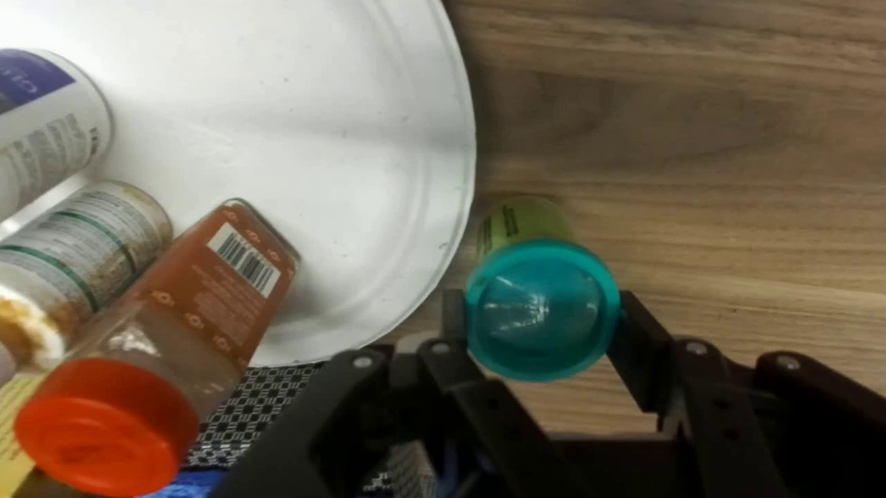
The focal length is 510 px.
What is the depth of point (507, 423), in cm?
9.1
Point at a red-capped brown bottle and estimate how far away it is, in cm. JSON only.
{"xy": [232, 277], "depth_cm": 19.0}
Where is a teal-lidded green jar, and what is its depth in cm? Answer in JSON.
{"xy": [525, 220], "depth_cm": 17.6}
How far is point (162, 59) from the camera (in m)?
0.188
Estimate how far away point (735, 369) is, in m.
0.128
